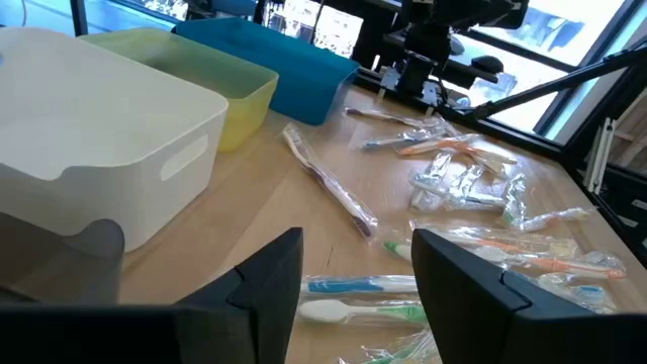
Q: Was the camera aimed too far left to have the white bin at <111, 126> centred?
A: No
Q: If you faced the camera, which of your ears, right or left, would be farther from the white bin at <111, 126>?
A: Left
